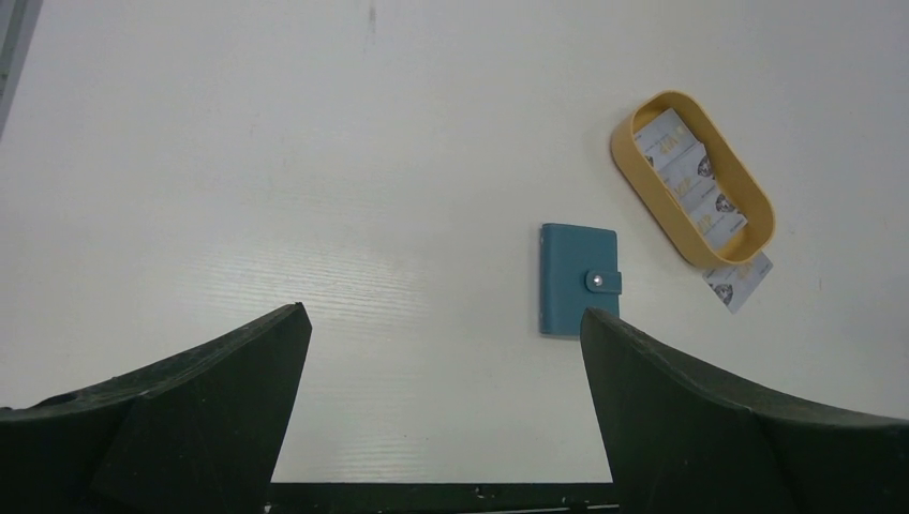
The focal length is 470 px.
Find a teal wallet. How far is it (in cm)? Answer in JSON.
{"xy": [579, 248], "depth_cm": 43.7}
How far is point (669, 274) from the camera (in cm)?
48.1
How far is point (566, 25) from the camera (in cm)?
51.1
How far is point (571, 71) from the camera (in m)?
0.50
